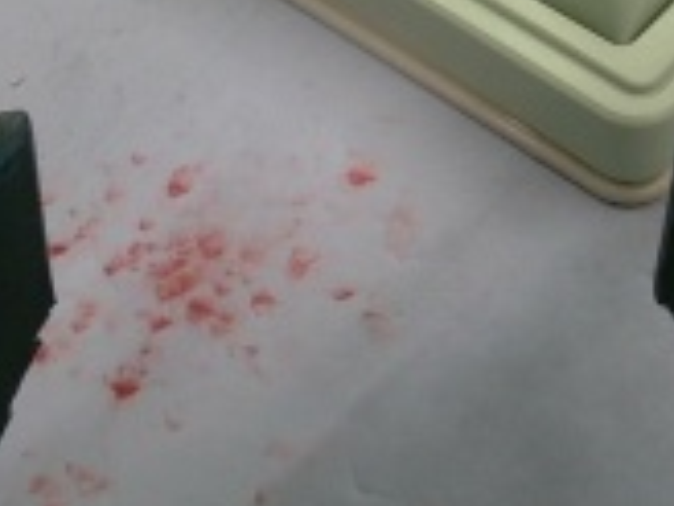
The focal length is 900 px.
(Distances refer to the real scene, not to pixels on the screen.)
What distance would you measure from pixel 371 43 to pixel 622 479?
0.082m

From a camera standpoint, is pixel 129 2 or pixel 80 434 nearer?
pixel 80 434

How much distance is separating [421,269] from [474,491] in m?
0.034

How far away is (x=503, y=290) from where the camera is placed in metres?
0.133

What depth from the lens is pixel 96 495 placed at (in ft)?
0.435

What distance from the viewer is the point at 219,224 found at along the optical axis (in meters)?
0.149

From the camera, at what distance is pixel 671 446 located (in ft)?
0.386

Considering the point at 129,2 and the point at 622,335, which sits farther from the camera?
the point at 129,2

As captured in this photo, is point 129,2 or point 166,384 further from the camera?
point 129,2

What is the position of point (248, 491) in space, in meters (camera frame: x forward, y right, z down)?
(0.128, -0.013, 0.034)

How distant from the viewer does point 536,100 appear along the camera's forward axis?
0.129 meters

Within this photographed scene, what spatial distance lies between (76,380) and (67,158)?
0.146 ft

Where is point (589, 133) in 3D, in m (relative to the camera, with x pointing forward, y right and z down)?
(0.124, 0.035, -0.017)

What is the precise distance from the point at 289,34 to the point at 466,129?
0.133 feet

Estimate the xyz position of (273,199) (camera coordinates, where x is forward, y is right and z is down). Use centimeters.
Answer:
(14.9, -1.1, -0.9)

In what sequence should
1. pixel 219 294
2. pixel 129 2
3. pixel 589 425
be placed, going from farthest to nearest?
pixel 129 2 > pixel 219 294 > pixel 589 425

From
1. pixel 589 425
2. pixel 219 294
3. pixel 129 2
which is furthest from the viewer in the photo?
pixel 129 2

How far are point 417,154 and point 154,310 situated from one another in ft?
0.164

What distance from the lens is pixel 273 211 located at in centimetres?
14.8

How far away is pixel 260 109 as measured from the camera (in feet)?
0.519

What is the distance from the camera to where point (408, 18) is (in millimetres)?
140

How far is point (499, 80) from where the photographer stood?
0.133m

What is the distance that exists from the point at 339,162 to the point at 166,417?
5.0cm
